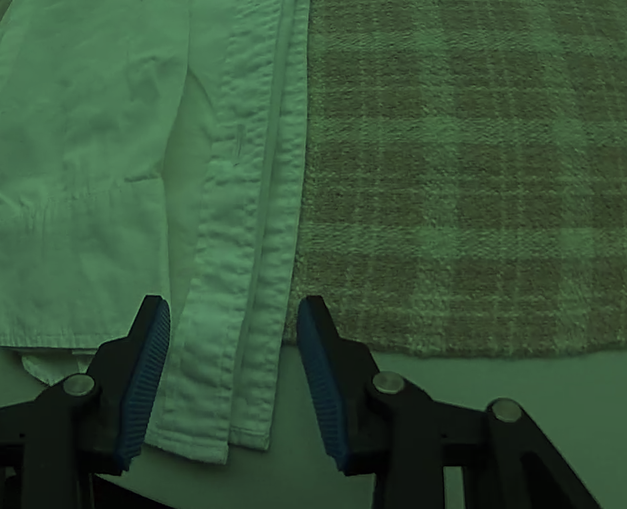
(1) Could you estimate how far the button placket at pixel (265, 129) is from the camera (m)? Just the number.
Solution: 0.136
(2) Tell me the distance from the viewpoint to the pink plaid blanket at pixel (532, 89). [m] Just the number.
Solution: 0.122
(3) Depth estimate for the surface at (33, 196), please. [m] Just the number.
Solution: 0.151
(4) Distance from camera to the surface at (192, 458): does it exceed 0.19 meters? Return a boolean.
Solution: False
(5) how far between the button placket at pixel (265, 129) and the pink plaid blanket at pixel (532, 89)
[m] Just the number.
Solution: 0.097
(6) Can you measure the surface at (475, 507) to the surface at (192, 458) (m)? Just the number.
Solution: 0.090
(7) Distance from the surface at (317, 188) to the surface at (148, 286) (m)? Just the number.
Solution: 0.065
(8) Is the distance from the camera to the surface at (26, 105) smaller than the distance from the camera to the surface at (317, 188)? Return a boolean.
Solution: False
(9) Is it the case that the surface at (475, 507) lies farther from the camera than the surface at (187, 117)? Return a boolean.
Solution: False
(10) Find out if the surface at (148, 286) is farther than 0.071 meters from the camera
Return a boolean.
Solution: True
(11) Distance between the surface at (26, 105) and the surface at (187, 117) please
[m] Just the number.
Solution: 0.097
